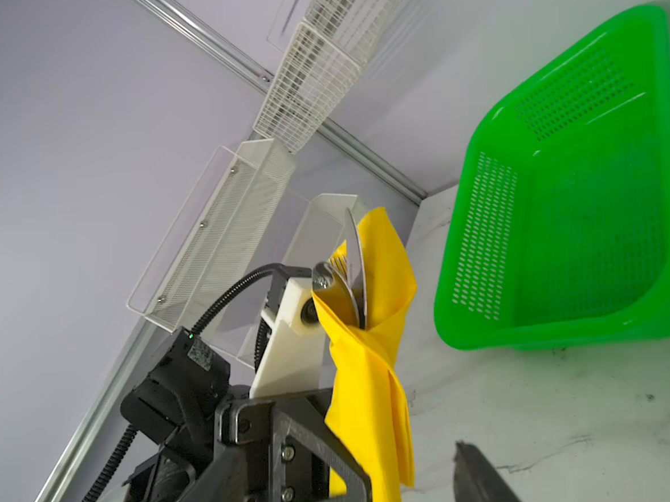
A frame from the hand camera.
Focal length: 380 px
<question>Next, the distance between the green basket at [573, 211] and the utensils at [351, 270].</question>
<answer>16 inches</answer>
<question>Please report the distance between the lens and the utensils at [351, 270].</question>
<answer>8 inches</answer>
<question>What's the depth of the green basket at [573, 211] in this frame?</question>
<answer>19 inches</answer>
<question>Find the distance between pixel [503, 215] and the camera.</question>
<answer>22 inches</answer>
